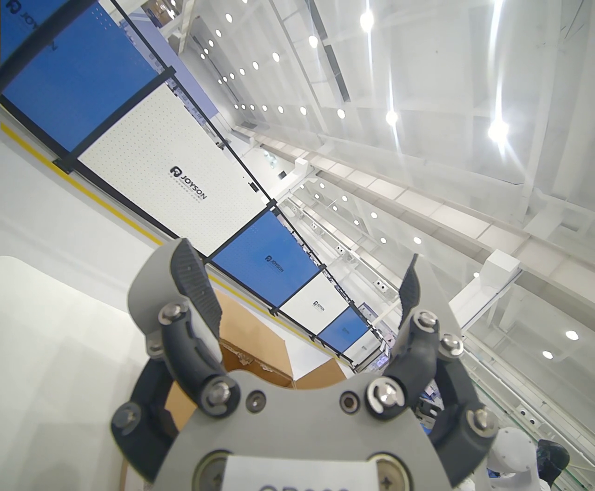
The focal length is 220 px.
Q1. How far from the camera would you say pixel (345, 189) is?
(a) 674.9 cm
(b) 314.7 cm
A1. (a) 674.9 cm

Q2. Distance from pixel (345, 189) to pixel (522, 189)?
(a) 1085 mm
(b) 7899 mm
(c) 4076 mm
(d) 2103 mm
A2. (c) 4076 mm

